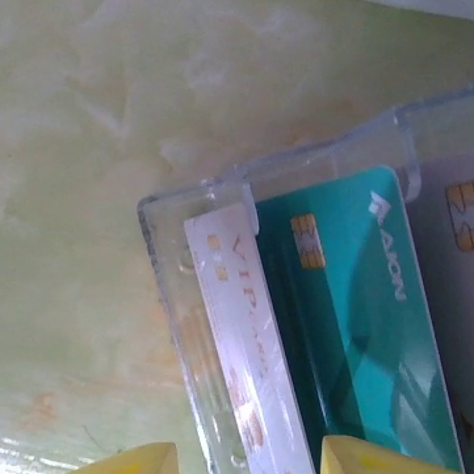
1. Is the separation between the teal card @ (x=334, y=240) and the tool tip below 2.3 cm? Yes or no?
no
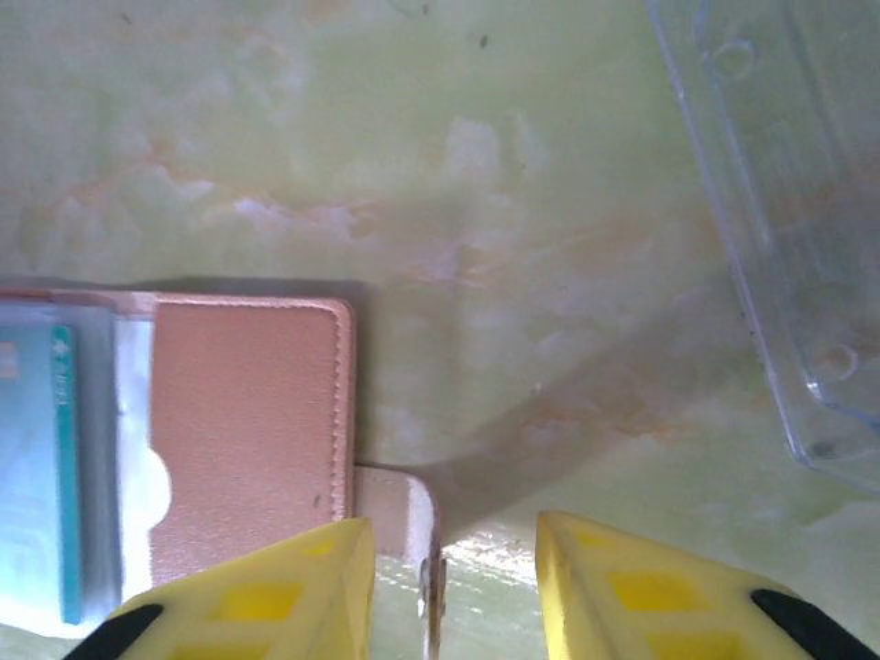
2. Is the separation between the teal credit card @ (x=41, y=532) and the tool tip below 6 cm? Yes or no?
no
